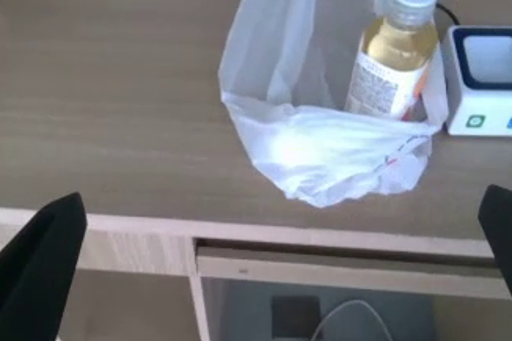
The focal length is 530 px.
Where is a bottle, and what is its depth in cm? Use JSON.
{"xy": [401, 36], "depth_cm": 44.0}
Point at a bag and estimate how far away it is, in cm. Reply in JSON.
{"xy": [335, 156], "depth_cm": 47.2}
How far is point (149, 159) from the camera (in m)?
0.551
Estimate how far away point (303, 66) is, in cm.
59.9
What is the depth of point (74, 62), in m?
0.638
